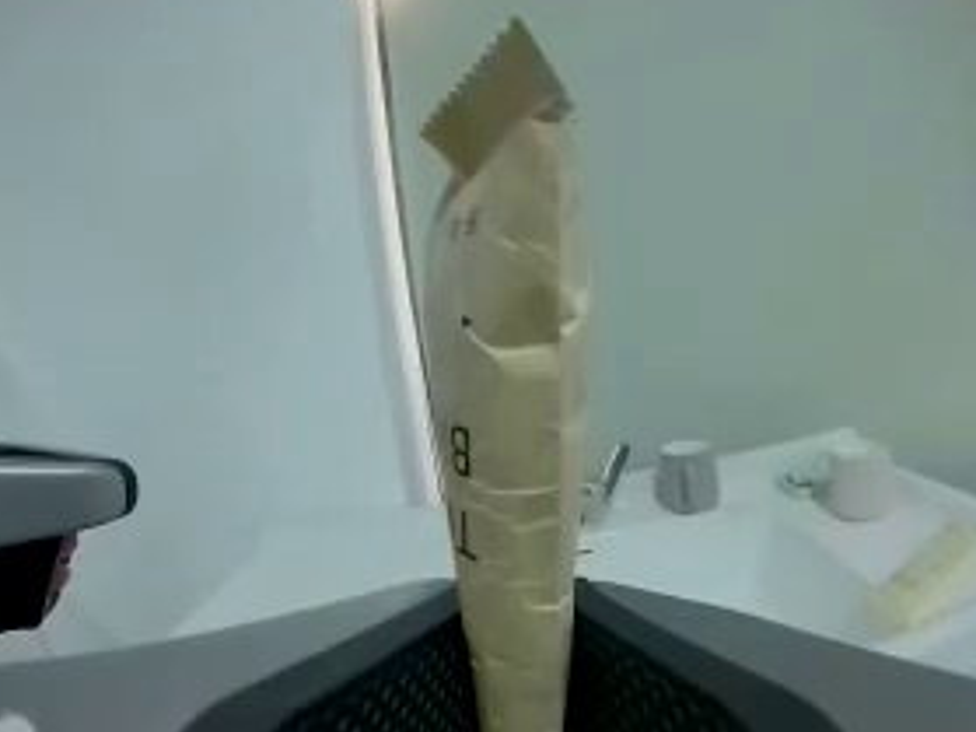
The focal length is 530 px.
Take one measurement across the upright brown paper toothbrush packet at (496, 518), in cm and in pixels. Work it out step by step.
Actual size ≈ 2.1 cm
Edges: (450, 518), (580, 518)
Size in pixels = 580 - 450 = 130 px
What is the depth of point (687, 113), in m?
0.950
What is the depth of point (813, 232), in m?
0.955
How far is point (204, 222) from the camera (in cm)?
80.3
